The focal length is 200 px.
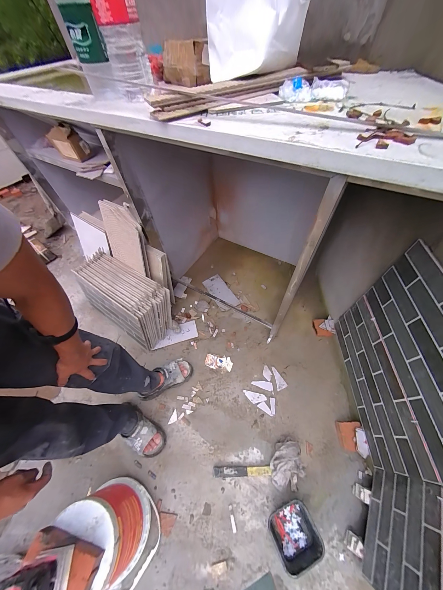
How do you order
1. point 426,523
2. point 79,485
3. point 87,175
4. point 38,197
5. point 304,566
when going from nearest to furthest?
1. point 426,523
2. point 304,566
3. point 79,485
4. point 87,175
5. point 38,197

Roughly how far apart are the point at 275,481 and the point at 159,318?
2.969 ft

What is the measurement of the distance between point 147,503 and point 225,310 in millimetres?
968

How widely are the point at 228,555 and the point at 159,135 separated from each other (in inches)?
56.51

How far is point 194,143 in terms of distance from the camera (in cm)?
51.8

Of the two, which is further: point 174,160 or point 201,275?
point 201,275

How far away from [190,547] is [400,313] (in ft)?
3.804

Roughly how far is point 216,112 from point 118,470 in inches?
55.57

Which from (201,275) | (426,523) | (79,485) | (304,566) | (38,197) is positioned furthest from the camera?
(38,197)

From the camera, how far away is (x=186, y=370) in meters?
1.092

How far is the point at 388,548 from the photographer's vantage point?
59.2cm

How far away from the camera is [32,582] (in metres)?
0.437

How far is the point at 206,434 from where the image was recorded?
958 millimetres

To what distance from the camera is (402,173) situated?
0.330 m

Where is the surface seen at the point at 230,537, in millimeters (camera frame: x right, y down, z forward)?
(36, 934, 766)

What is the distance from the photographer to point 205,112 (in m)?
0.549

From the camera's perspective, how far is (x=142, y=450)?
89.3 cm

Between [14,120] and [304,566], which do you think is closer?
[304,566]

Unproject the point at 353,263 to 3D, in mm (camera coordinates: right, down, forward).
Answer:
(684, -164, 1032)

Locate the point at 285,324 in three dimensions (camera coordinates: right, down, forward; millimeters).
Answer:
(410, 189, 1285)

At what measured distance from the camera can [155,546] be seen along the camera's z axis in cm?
76.1

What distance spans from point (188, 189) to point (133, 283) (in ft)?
2.076

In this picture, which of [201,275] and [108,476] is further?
[201,275]
